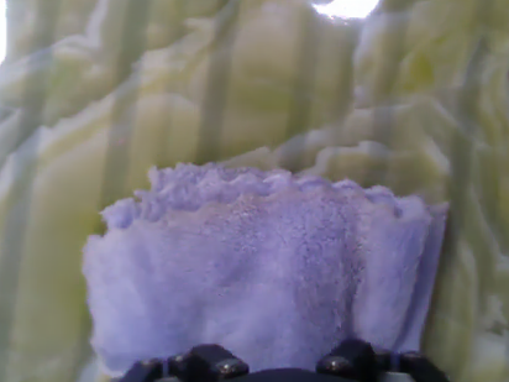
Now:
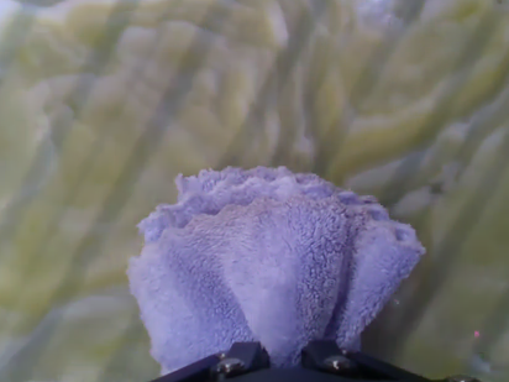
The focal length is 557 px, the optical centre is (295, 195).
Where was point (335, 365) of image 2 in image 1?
on the gripper
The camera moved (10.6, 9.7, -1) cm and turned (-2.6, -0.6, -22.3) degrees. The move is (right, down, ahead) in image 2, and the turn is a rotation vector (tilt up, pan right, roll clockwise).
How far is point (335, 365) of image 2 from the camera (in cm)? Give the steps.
Same point in image 1: it moves with the camera, so can't triangulate
Depth ≈ 13.1 cm
